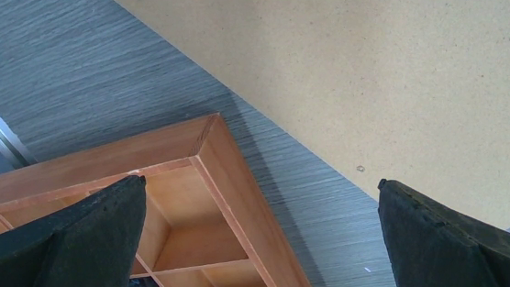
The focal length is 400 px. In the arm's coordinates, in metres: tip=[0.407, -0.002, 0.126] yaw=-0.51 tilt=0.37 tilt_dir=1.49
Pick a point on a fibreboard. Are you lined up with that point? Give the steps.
Fibreboard: pixel (393, 33)
Where the gripper would land: (291, 76)
Gap right in the picture ~ 0.055 m
Gap up in the picture ~ 0.029 m
Picture right, in the arm's axes = (cos(yaw), sin(yaw)) = (cos(-0.51), sin(-0.51)) = (0.873, -0.488)
Picture up, in the arm's axes = (-sin(yaw), cos(yaw)) = (0.488, 0.873)
Move = gap right * picture right + gap up * picture up = 0.055 * (0.873, -0.488) + 0.029 * (0.488, 0.873) = (0.062, -0.002) m
Goal = tip + move = (0.407, -0.002) + (0.062, -0.002) = (0.469, -0.004) m
Distance to move = sqrt(0.062**2 + (-0.002)**2) = 0.062 m
Lined up (within 0.02 m)? 0.062 >= 0.02, so no
